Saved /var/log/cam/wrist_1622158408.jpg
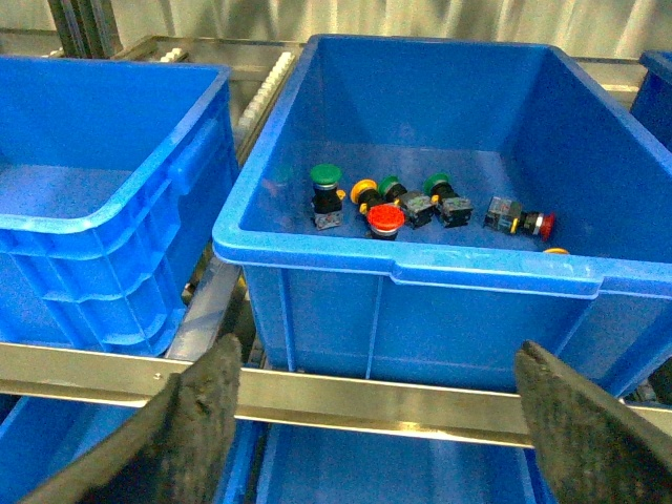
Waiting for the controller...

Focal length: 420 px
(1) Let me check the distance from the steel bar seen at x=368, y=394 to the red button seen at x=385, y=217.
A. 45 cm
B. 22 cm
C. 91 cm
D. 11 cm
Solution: B.
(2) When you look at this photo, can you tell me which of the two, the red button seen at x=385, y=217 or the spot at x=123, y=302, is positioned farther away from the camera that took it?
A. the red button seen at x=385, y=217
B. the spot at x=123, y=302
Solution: A.
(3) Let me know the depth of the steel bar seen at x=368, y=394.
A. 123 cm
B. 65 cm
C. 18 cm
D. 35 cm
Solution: D.
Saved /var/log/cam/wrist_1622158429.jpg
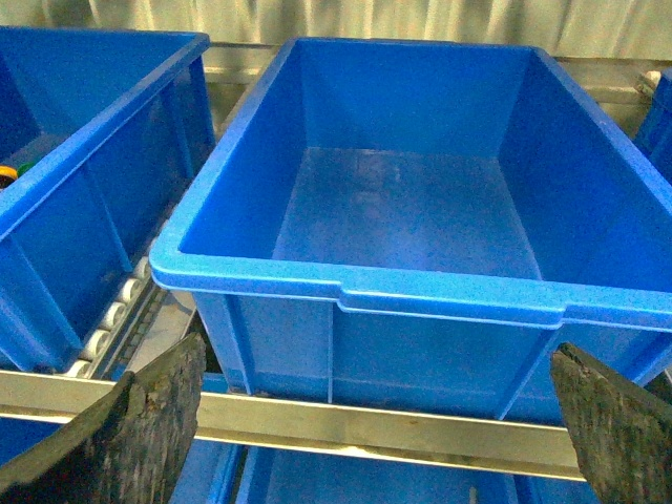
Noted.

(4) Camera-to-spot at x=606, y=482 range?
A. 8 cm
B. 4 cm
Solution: A.
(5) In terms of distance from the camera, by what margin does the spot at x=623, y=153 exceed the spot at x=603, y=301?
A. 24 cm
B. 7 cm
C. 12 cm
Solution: C.
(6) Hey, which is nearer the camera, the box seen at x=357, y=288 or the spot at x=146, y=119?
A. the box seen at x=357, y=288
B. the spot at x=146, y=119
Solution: A.
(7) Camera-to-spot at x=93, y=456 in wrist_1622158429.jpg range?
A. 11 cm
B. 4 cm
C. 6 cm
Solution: C.
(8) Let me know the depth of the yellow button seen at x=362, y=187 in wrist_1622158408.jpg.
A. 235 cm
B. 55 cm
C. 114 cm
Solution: B.
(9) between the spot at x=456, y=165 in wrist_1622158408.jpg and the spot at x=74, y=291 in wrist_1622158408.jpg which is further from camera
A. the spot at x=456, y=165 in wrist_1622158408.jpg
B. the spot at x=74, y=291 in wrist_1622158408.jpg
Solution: A.
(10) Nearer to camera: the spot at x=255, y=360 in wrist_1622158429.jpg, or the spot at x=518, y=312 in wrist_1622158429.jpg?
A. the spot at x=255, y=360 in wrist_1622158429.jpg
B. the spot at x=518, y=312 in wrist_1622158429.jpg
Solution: B.
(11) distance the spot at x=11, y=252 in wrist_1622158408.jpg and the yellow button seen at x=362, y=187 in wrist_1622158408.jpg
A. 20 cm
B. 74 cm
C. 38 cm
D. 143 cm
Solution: C.
